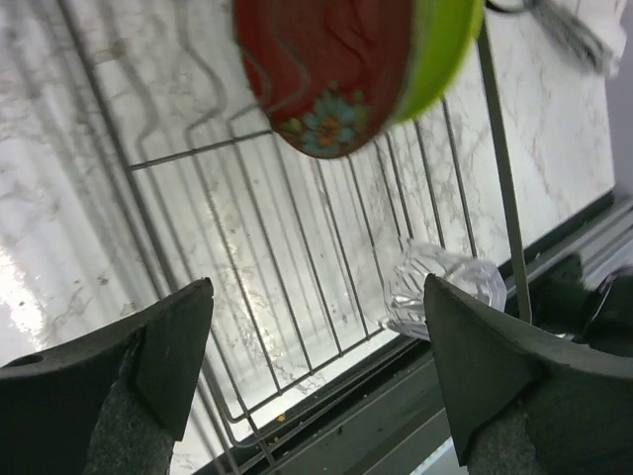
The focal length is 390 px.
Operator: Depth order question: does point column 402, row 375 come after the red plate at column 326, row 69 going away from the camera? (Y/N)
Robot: Y
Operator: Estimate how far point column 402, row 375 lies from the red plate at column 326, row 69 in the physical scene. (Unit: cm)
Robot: 30.1 cm
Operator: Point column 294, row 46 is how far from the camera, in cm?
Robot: 24.5 cm
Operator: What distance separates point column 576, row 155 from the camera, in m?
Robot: 0.537 m
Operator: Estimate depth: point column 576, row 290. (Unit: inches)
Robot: 18.3 in
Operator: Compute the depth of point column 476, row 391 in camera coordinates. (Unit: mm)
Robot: 100 mm
